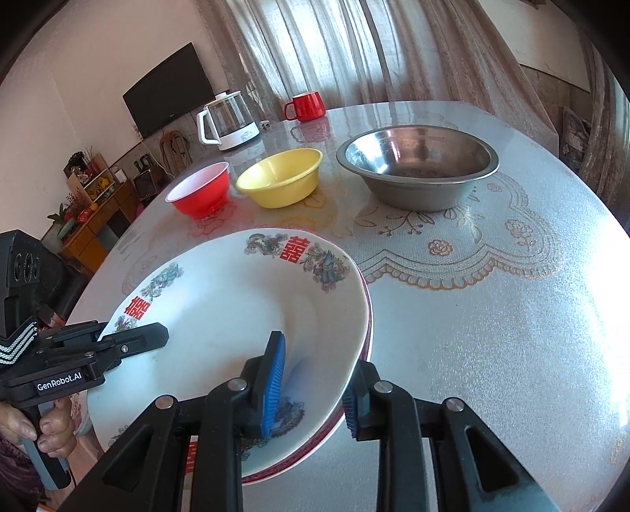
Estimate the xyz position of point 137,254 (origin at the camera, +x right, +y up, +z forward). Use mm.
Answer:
(-306, 37, 351)

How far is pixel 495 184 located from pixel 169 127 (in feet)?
8.442

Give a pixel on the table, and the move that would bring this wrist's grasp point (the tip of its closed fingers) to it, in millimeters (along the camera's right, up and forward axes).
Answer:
(491, 335), offset (119, -3, -7)

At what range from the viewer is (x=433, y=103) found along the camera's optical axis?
21.08 inches

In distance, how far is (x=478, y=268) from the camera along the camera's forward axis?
15.8 centimetres

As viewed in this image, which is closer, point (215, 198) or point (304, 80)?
point (215, 198)

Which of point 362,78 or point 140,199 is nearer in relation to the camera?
point 362,78

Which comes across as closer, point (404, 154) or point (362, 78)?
point (404, 154)

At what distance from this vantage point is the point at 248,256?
0.191 meters

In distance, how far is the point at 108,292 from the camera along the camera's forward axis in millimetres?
304

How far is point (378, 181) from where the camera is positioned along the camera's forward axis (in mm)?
197

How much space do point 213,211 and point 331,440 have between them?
34.1cm

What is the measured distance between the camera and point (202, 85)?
1424 millimetres

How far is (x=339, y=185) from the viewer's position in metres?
0.292

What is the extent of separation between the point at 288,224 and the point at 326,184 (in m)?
0.089

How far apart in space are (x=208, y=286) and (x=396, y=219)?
184 mm

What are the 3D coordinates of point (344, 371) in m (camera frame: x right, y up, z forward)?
(0.014, -0.038, 0.090)

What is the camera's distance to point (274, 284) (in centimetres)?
17.4
